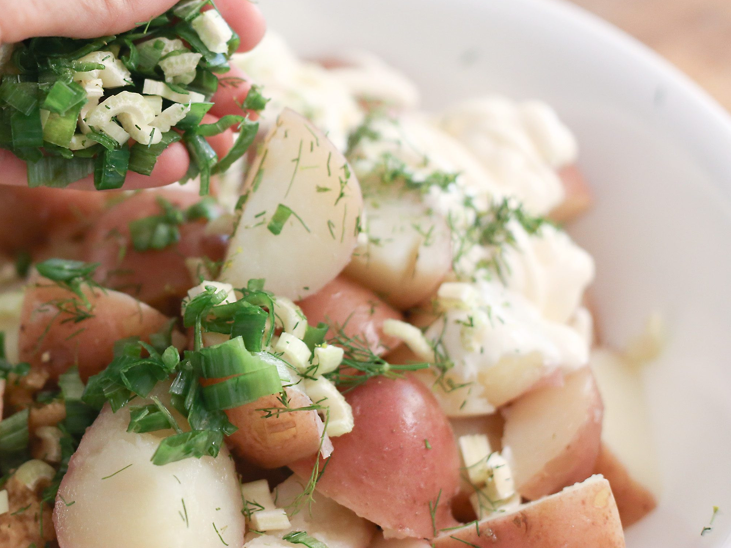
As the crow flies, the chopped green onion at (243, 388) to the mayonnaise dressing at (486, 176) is 12.8 cm.
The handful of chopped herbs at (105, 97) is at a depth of 25.0 cm.
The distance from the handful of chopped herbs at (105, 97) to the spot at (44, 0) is 2.9 cm.
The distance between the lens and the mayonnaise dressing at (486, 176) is 33.0 cm.
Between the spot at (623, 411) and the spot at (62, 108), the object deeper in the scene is the spot at (623, 411).
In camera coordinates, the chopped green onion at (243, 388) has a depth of 23.5 cm.
